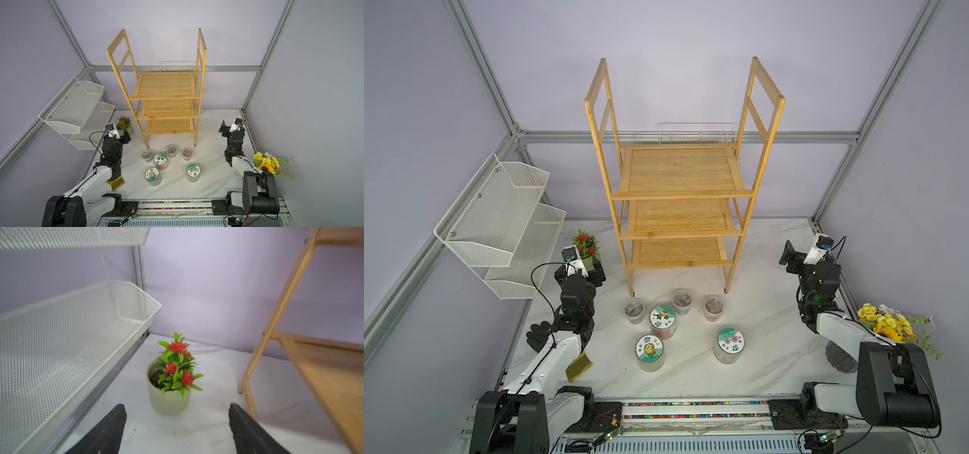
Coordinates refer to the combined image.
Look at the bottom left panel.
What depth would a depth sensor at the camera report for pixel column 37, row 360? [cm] 20.2
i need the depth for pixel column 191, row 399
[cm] 32.7
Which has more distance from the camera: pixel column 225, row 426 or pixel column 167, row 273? pixel column 167, row 273
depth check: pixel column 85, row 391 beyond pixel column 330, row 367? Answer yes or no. no
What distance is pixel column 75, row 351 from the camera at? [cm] 25.7
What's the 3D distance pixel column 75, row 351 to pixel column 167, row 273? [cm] 34.5
